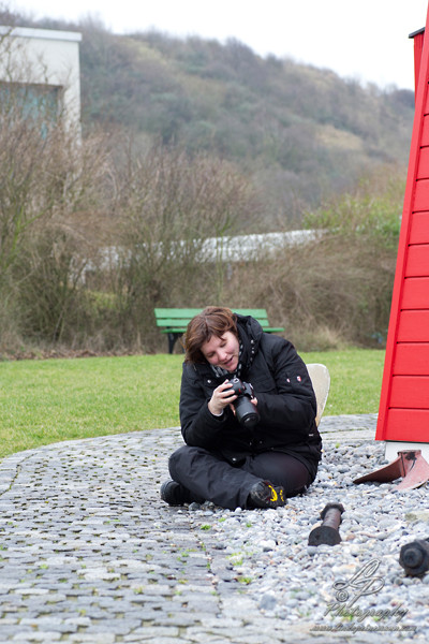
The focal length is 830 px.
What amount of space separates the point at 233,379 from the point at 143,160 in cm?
1444

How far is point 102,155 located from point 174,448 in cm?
1110

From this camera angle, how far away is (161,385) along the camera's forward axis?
36.5 feet

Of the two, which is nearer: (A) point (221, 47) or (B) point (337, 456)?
(B) point (337, 456)

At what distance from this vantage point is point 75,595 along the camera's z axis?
3033mm

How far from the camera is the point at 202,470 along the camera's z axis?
15.0ft

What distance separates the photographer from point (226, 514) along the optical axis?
4.38 meters

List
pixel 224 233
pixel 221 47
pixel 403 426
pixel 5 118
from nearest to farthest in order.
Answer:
pixel 403 426
pixel 5 118
pixel 224 233
pixel 221 47

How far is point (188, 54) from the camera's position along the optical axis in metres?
72.0

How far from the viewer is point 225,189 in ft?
61.6

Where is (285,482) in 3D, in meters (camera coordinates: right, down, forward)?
(0.39, 0.88, 4.57)

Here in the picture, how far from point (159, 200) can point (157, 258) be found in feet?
4.07

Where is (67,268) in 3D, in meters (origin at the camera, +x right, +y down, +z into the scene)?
(-2.88, -1.04, 16.31)

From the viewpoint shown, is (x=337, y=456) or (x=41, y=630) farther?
(x=337, y=456)

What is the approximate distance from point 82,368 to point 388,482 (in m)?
8.98

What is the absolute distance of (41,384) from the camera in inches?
435

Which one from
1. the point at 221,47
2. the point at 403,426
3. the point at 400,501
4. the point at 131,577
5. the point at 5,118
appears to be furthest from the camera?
the point at 221,47

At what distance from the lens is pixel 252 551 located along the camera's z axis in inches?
143

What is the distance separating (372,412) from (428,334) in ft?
12.9

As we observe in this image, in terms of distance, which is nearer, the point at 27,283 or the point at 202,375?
the point at 202,375

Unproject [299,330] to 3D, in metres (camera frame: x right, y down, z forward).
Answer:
(1.84, 0.17, 18.02)

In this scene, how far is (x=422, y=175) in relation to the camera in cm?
546

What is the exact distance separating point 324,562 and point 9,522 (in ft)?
5.71
